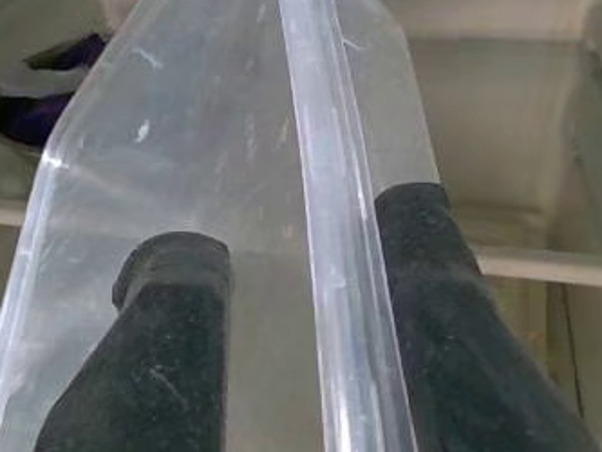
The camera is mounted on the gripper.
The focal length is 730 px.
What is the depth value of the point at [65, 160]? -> In this image, the depth of the point at [65, 160] is roughly 208mm.
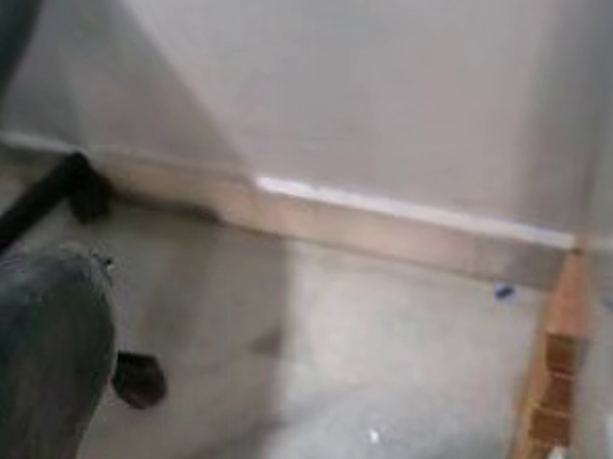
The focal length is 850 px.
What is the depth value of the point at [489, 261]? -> In this image, the depth of the point at [489, 261] is roughly 947mm.
